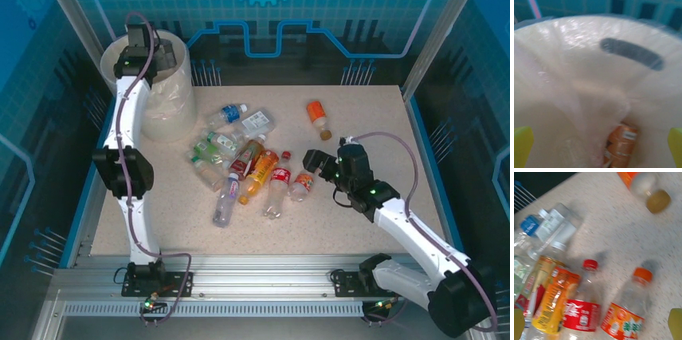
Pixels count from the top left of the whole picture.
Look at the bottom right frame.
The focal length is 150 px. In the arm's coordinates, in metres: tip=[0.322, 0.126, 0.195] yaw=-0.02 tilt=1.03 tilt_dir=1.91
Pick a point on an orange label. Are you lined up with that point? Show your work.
Orange label: pixel (628, 314)
Spot straight below the gripper: (651, 327)
Gap right in the image ≈ -0.018 m
Gap up in the image ≈ 0.015 m
Image right, in the arm's axes = (cos(yaw), sin(yaw)) = (cos(-0.02), sin(-0.02)) = (1.000, -0.020)
Image up, in the arm's axes = (-sin(yaw), cos(yaw)) = (0.020, 1.000)
Move = gap right × image right + gap up × image up = -0.018 × (1.000, -0.020) + 0.015 × (0.020, 1.000) = (-0.018, 0.015) m
New position = tip + move = (0.322, 0.126) + (-0.018, 0.015) = (0.304, 0.141) m
Length of the move = √((-0.018)² + 0.015²) = 0.023 m
Lined up (within 0.02 m)? 0.023 ≥ 0.02, so no
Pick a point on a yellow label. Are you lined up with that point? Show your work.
Yellow label: pixel (554, 299)
Spot straight below the gripper: (651, 327)
Gap right in the image ≈ -0.158 m
Gap up in the image ≈ 0.050 m
Image right, in the arm's axes = (cos(yaw), sin(yaw)) = (cos(-0.02), sin(-0.02)) = (1.000, -0.020)
Image up, in the arm's axes = (-sin(yaw), cos(yaw)) = (0.020, 1.000)
Move = gap right × image right + gap up × image up = -0.158 × (1.000, -0.020) + 0.050 × (0.020, 1.000) = (-0.157, 0.053) m
New position = tip + move = (0.322, 0.126) + (-0.157, 0.053) = (0.165, 0.179) m
Length of the move = √((-0.157)² + 0.053²) = 0.166 m
Lined up (within 0.02 m)? 0.166 ≥ 0.02, so no
